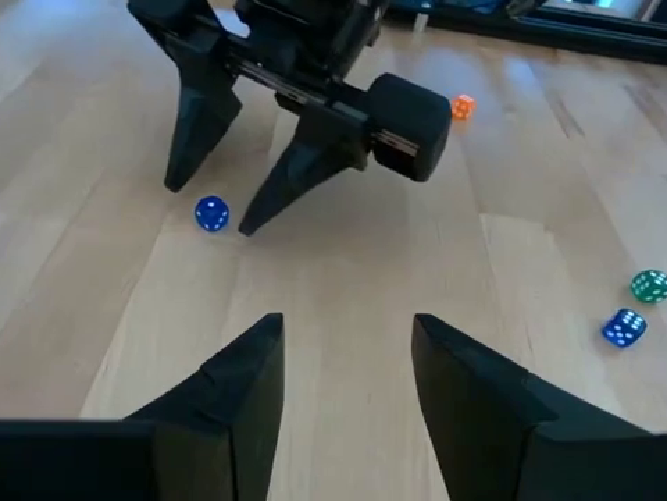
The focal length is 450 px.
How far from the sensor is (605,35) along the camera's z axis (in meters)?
0.537

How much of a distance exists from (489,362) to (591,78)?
52.9 cm

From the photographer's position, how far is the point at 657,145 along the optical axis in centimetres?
41.9

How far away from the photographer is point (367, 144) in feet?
0.777

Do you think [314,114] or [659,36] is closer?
[314,114]

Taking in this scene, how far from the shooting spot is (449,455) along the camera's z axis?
8.5 centimetres

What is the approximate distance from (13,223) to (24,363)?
0.087m

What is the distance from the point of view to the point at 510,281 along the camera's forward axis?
10.54 inches

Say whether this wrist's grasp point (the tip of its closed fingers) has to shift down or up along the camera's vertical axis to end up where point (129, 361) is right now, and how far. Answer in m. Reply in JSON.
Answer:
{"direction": "down", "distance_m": 0.028}

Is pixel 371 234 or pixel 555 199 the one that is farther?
pixel 555 199

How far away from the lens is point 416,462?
186 millimetres

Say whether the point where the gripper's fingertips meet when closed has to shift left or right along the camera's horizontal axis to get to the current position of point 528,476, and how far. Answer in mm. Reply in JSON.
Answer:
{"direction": "right", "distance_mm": 24}

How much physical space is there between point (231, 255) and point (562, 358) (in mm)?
180

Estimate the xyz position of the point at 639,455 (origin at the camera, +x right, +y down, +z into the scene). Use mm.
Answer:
(29, 20, 44)

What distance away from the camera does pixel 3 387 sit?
0.170 metres

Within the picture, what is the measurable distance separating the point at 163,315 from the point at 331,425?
9.2cm

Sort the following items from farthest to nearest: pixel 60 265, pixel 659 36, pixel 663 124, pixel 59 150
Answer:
pixel 659 36
pixel 663 124
pixel 59 150
pixel 60 265

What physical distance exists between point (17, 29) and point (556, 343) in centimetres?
46.7

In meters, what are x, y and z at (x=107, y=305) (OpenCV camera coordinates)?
(-0.107, 0.026, 0.204)

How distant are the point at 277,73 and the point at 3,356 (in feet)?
0.619

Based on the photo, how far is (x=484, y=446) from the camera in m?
0.073

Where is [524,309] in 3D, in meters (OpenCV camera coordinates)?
(0.105, 0.033, 0.255)

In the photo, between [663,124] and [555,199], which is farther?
[663,124]

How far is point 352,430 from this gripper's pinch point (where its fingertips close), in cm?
9.7

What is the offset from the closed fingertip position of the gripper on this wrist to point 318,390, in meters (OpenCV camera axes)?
(-0.009, 0.041, 0.088)

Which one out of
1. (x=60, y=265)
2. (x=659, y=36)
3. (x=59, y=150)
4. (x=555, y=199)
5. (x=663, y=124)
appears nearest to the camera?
(x=60, y=265)

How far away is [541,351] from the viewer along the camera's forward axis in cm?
23.8
